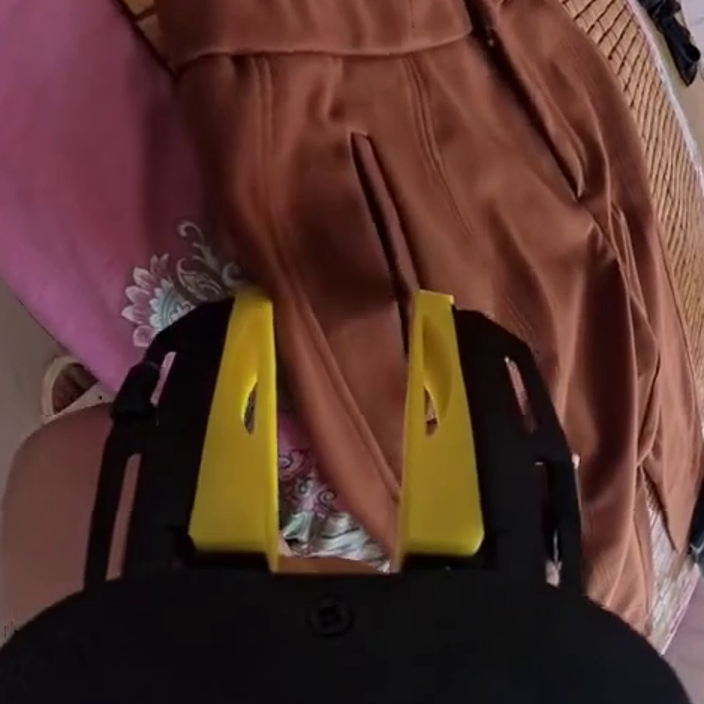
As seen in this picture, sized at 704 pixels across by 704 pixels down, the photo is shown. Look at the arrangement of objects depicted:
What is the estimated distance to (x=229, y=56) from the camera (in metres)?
0.123

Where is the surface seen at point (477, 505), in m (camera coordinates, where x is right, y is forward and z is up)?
(0.022, 0.070, -0.027)

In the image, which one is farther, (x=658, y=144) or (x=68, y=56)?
(x=658, y=144)

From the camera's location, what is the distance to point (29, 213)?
109 mm

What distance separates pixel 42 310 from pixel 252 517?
114 mm

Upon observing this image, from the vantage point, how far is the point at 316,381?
0.149 meters

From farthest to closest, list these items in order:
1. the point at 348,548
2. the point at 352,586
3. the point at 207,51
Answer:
1. the point at 348,548
2. the point at 207,51
3. the point at 352,586

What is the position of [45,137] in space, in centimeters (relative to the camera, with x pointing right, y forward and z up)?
(-10.2, 10.5, 6.7)

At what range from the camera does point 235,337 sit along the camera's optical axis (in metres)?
0.097

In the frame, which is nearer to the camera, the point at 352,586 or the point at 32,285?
the point at 352,586

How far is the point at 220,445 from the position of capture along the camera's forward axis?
0.253 feet

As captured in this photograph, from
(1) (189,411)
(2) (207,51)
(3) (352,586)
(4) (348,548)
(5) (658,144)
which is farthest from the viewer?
(5) (658,144)

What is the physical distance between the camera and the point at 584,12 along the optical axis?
1.017 feet

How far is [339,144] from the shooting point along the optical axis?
0.151m

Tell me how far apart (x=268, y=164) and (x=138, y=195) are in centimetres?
4.7

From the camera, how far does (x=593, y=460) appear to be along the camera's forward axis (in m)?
0.263

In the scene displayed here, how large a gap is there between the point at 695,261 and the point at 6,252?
2.609ft

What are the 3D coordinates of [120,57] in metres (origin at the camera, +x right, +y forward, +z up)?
(-0.083, 0.110, 0.100)

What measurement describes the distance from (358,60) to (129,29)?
3.88 inches

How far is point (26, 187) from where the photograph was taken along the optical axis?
0.106 m

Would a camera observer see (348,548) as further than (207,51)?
Yes

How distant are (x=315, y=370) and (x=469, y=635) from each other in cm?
10.8

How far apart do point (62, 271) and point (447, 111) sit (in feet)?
0.609
